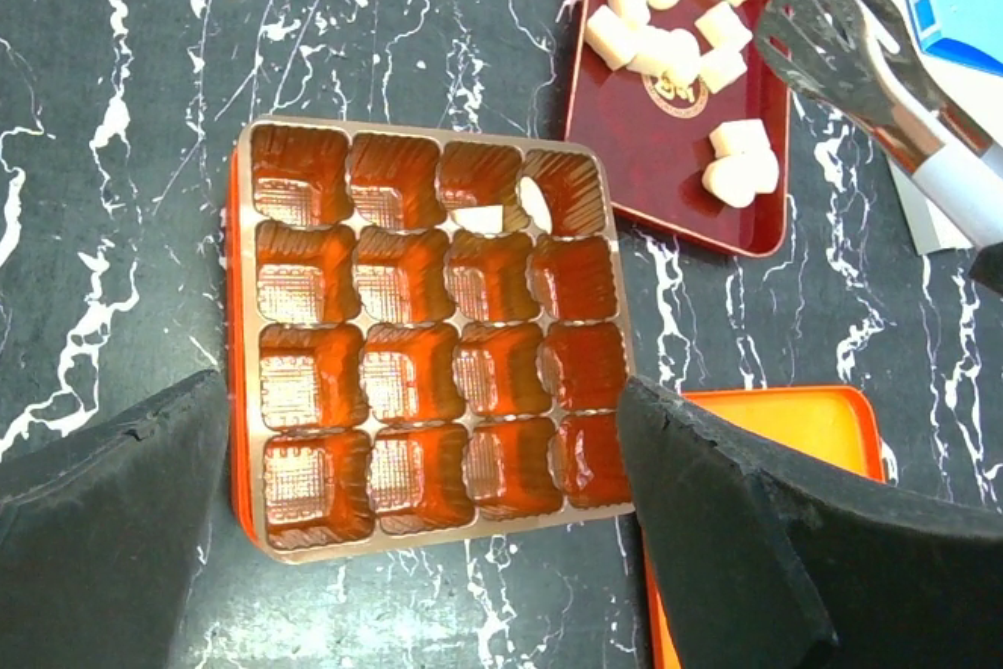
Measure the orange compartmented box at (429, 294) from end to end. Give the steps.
True size: about 17.8 cm
Opposite edges: (426, 130), (434, 542)
Apparent size = sqrt((434 - 426)^2 + (542 - 130)^2) = 412 px
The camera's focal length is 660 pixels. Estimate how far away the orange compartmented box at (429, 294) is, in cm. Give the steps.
Distance = focal length * true size / apparent size = 660 * 17.8 / 412 = 28.5 cm
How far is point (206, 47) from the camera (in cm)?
33.6
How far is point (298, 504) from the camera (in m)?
0.289
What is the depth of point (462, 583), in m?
0.327
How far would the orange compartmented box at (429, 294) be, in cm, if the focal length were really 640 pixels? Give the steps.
Distance = focal length * true size / apparent size = 640 * 17.8 / 412 = 27.7 cm
